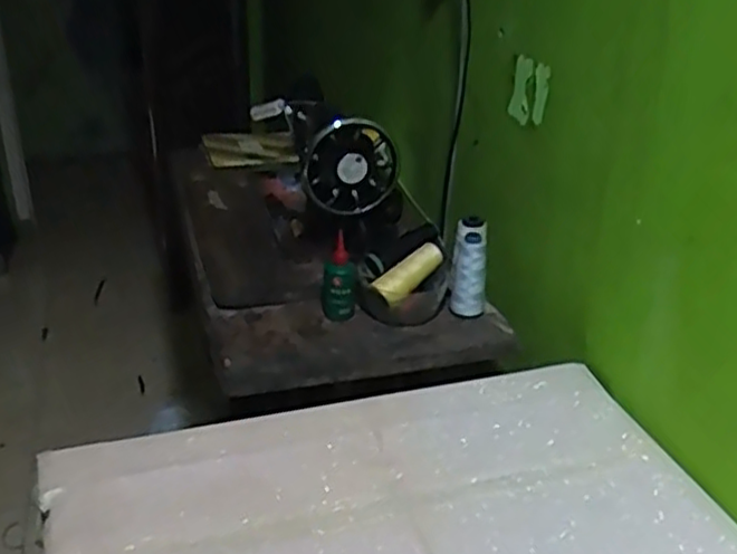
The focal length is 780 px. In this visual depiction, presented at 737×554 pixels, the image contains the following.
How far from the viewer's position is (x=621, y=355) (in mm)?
855

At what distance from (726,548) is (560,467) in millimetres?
162

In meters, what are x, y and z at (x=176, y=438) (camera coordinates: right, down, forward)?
(-0.197, 0.166, 0.801)

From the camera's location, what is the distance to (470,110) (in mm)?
1102

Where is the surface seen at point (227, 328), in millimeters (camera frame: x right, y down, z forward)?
(-182, 67, 1004)

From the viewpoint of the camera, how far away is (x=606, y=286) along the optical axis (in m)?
0.876

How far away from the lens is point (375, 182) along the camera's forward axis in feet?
3.461

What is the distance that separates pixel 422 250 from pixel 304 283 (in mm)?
172

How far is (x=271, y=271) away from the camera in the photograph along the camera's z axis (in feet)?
3.628

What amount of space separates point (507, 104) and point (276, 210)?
42.6 centimetres

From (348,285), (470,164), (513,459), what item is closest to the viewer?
(513,459)

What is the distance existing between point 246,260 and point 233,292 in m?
0.093

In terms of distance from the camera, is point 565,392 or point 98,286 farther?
point 98,286

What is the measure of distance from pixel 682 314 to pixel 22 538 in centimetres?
137.0

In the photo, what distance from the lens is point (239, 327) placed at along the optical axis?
100.1cm

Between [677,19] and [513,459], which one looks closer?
[677,19]

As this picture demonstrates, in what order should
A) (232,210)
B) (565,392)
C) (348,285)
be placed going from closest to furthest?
(565,392) < (348,285) < (232,210)

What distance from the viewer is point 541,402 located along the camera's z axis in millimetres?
859

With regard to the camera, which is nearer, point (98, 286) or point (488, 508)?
point (488, 508)

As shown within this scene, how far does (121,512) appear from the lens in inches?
28.26

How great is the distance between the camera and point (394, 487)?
0.753 metres

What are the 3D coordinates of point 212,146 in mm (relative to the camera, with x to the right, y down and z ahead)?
(-294, -245, 1471)

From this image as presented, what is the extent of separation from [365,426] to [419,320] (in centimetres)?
22.3
